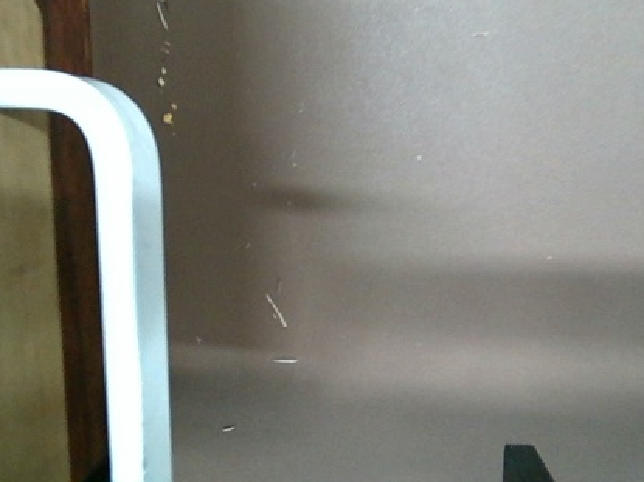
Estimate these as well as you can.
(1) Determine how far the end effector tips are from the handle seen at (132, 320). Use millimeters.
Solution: 74 mm from the fingertips.
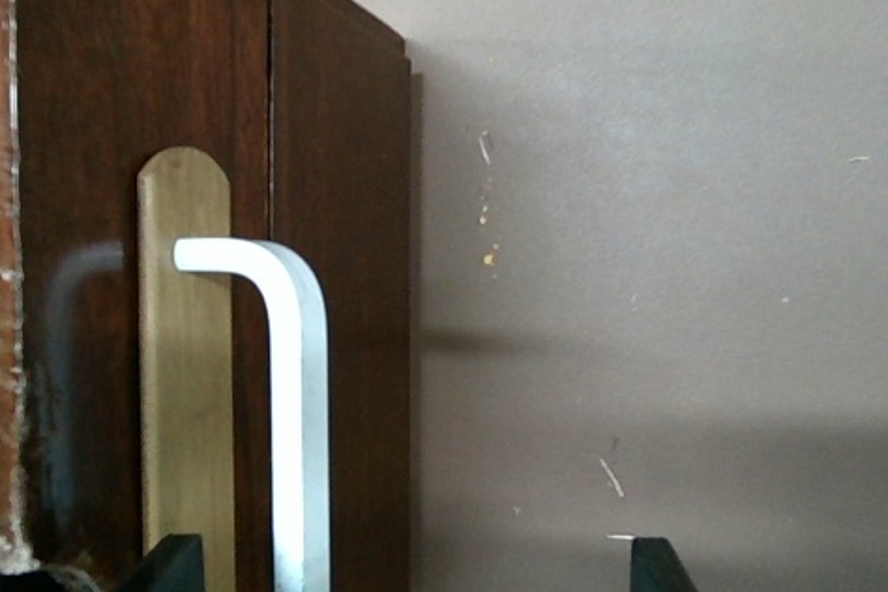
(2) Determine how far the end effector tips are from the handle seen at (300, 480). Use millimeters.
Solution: 33 mm from the fingertips.
